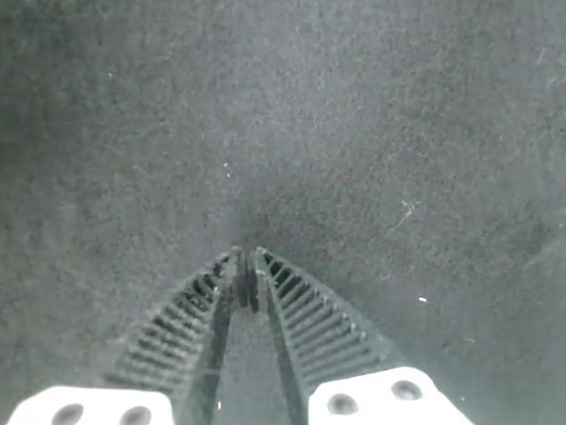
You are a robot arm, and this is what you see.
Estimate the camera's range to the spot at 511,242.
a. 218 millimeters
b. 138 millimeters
b
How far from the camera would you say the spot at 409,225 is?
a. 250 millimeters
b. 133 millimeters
b
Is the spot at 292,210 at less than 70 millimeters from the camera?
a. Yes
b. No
b
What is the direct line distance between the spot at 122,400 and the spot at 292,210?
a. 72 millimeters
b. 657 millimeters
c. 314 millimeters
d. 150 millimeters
a
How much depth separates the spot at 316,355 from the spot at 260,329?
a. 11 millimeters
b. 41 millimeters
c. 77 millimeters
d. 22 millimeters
b
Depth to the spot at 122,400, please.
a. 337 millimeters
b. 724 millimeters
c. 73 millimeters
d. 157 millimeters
c
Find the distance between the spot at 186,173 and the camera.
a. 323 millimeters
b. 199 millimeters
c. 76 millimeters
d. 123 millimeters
d
